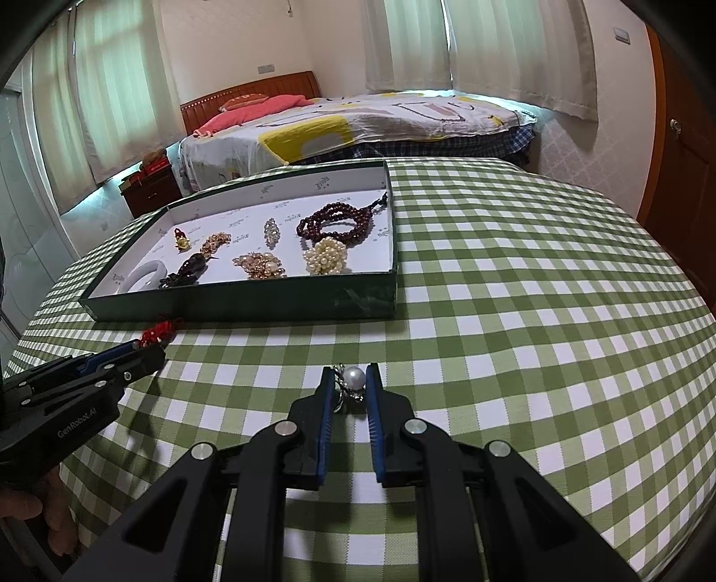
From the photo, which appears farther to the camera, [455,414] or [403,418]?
[455,414]

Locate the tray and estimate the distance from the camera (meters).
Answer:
[268,309], 0.164 meters

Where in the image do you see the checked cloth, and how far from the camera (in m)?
(536, 313), 0.147 m

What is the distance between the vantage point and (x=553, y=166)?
41.15 inches

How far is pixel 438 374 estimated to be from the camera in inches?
5.19

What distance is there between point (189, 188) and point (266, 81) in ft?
4.161

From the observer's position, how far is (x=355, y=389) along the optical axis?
11.9 cm

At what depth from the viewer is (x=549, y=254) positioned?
186 mm

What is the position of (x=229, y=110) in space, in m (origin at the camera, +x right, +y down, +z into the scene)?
(-0.952, -1.581, 1.618)

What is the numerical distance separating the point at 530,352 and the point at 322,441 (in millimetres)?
124

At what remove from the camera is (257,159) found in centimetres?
49.2

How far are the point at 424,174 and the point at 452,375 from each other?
0.290m

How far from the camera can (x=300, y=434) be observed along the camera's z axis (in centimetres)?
7.3

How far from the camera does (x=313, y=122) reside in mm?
508

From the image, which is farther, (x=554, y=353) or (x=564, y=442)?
(x=554, y=353)

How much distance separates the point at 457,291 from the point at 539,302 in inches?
2.36

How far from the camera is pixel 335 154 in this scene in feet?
1.849

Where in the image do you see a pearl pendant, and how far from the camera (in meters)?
(353, 377), 0.119 meters

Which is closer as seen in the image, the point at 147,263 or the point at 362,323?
the point at 362,323

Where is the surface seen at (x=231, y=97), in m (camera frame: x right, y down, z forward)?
(-1.059, -1.903, 1.762)
